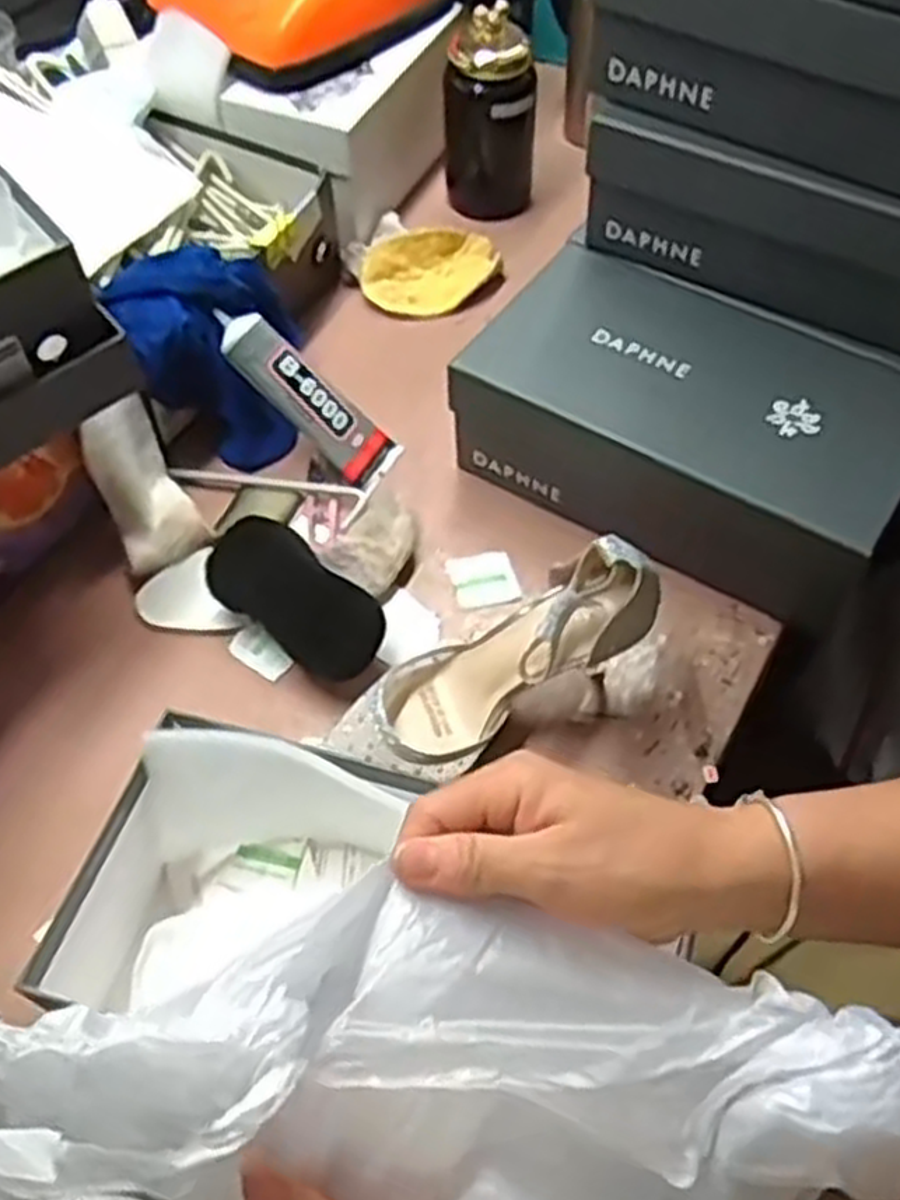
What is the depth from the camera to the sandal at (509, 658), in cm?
60.1
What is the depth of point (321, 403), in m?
0.72
